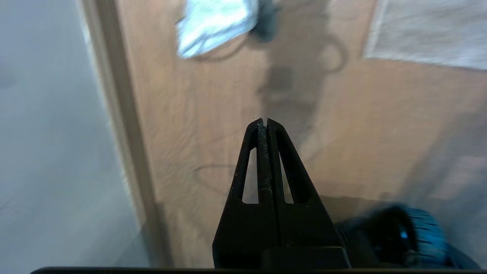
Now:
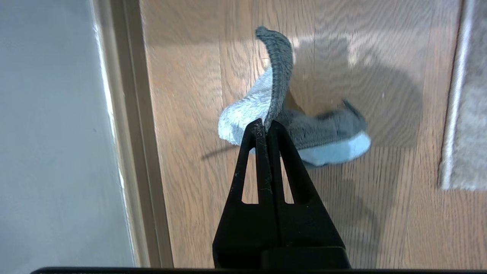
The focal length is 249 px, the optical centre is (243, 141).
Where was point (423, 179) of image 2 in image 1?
[355, 49]
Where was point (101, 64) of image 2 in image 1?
out of view
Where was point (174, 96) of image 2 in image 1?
out of view
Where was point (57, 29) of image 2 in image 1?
out of view
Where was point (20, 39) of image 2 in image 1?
out of view
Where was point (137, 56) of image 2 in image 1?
out of view
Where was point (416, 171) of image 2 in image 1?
[351, 42]
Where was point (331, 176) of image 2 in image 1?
[284, 45]
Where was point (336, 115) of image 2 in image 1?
out of view
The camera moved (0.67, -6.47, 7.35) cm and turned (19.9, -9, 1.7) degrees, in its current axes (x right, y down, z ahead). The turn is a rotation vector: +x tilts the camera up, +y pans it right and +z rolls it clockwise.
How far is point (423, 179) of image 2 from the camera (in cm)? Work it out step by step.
In image 1: (355, 49)
Lens distortion: small
Corrected for the turn = (355, 49) rotated by (-19.9, 9, -1.7) degrees = (395, 132)
Parallax in y = 132 - 179 = -47 px
Pixels from centre = 132 - 141 = -9 px
Depth = (focal length * move down - pixels from centre * move ahead) / parallax = (249 * (-6.47) - (-9) * 7.35) / (-47) = (-1611.03 - (-66.15)) / (-47) = -1544.88 / (-47) = 32.9 cm
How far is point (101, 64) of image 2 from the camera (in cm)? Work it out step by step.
In image 1: out of view, so can't triangulate
Depth ~ 29.8 cm
